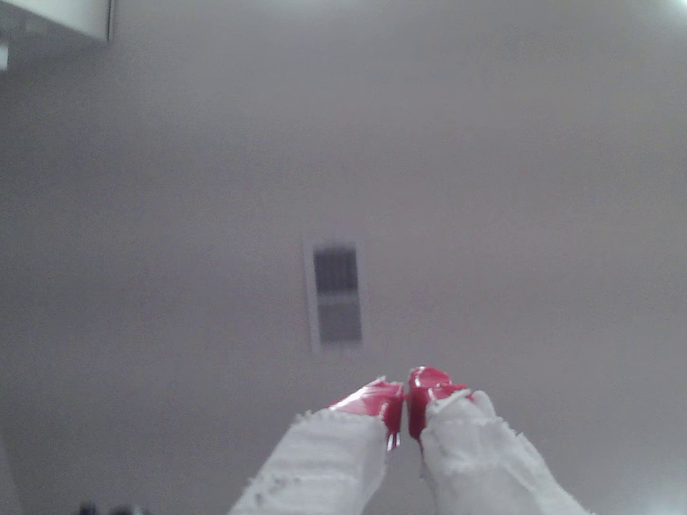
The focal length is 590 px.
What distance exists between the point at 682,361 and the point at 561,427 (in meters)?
0.29

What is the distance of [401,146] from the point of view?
981mm

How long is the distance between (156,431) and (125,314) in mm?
247

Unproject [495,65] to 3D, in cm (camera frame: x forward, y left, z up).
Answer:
(94.2, -26.1, 33.5)

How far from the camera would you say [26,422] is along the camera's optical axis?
1.14 metres

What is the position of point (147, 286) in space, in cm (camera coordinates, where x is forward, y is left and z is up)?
(105.9, 37.0, -5.4)

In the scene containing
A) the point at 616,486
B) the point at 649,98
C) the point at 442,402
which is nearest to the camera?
the point at 442,402

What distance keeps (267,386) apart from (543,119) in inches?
27.30

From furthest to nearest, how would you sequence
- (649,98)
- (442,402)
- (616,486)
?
1. (616,486)
2. (649,98)
3. (442,402)

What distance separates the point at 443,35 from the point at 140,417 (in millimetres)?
934

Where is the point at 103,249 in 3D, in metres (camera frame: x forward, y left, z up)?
(1.058, 0.466, 0.018)

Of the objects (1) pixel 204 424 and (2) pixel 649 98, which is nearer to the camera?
(2) pixel 649 98

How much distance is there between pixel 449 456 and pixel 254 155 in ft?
3.13

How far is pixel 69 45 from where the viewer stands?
967mm

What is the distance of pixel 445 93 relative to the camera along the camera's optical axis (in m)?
0.96

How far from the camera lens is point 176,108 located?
1.00m

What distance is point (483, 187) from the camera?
0.98 m

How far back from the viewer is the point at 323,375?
105.1 centimetres

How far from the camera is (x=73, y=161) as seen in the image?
1037 millimetres

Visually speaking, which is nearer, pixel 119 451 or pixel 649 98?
pixel 649 98

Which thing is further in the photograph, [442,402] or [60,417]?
[60,417]

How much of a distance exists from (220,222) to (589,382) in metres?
0.74

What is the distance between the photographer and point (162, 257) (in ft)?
3.44
